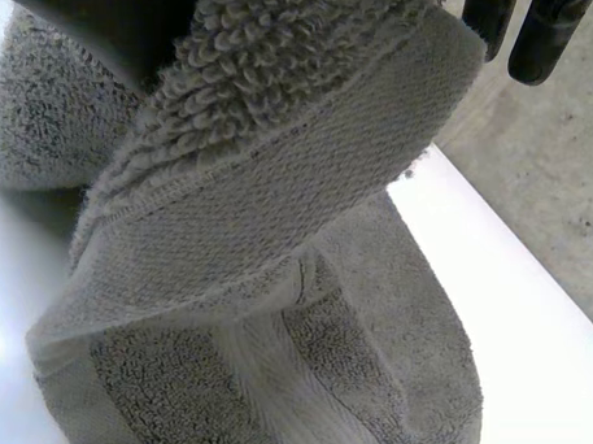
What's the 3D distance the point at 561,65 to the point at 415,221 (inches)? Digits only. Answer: 12.3
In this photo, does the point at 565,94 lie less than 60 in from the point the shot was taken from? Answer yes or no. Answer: Yes
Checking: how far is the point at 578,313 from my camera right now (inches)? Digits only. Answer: 24.0
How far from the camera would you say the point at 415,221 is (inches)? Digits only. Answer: 20.1
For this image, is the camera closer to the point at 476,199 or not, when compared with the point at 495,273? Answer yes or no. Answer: No
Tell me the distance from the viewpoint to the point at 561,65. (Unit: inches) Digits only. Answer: 24.3
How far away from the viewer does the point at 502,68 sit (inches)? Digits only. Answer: 26.2
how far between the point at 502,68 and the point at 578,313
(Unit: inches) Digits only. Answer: 13.0
